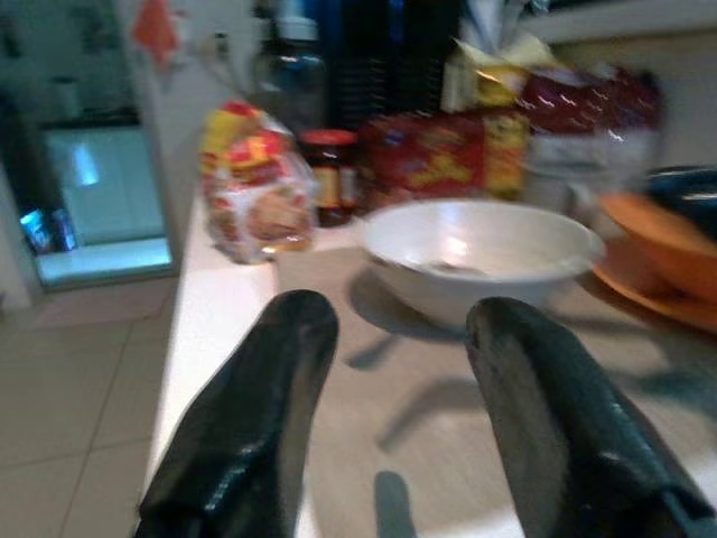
Q: between pixel (481,47) and pixel (419,381) which is further from camera
A: Farther: pixel (481,47)
Q: Is pixel (225,283) further back in the scene than pixel (417,410)? Answer yes or no.
A: Yes
Q: From the camera, how far is pixel (347,163) (centimetres)?
A: 53.0 cm or so.
Q: At what distance from the camera does pixel (276,406) appear (centimetres)?
A: It's 6.3 cm away.
